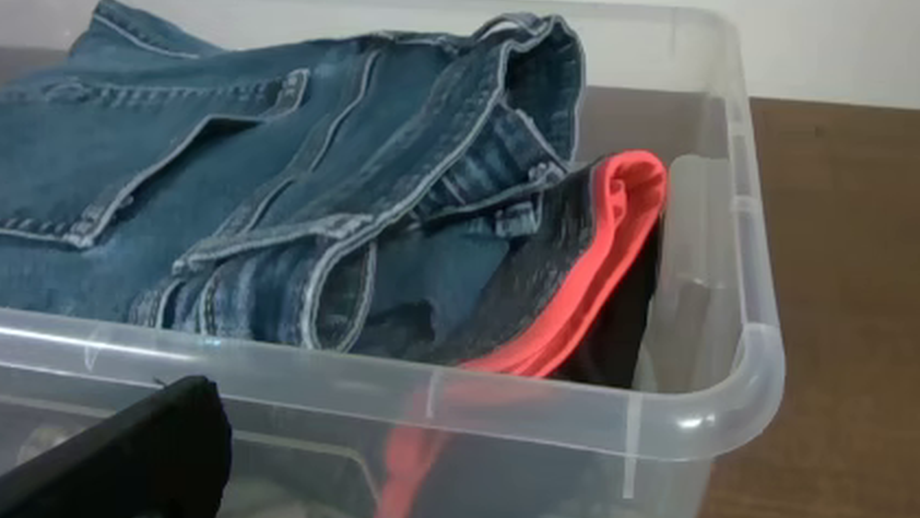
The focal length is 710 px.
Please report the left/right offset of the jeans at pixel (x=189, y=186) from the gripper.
0.138 m to the left
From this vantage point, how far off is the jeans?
0.258 m
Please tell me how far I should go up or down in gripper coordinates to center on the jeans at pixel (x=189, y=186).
0.046 m down
